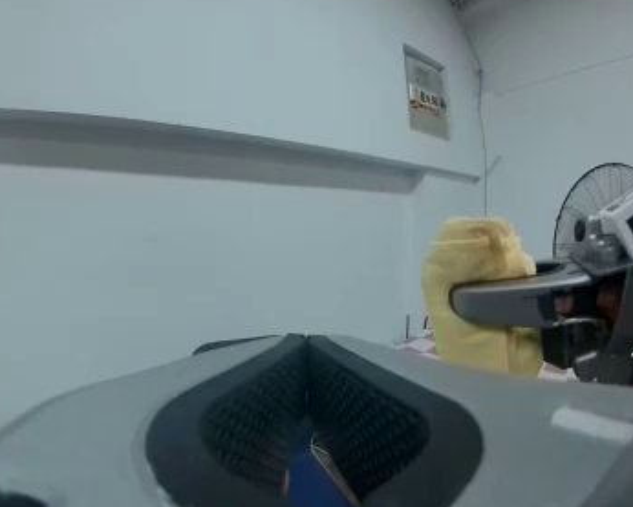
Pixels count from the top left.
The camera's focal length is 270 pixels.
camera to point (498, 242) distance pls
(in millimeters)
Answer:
193mm
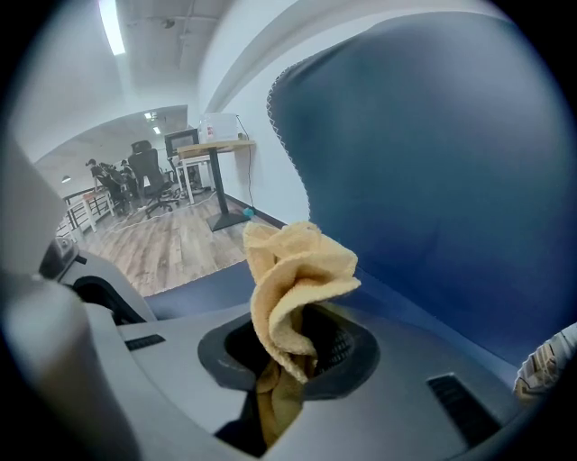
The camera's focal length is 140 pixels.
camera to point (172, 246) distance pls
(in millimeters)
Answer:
954mm
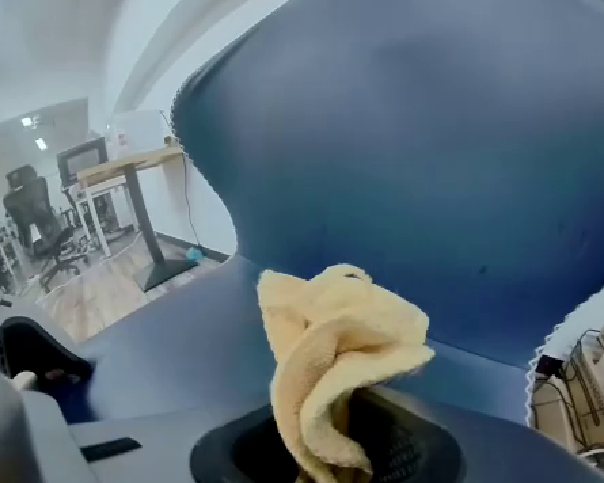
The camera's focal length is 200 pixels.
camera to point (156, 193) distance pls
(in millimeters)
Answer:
1597mm
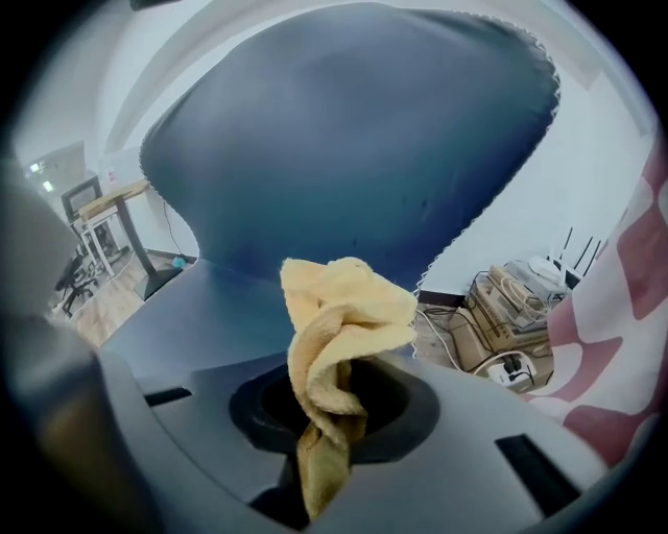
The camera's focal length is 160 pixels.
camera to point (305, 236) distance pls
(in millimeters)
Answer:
150mm
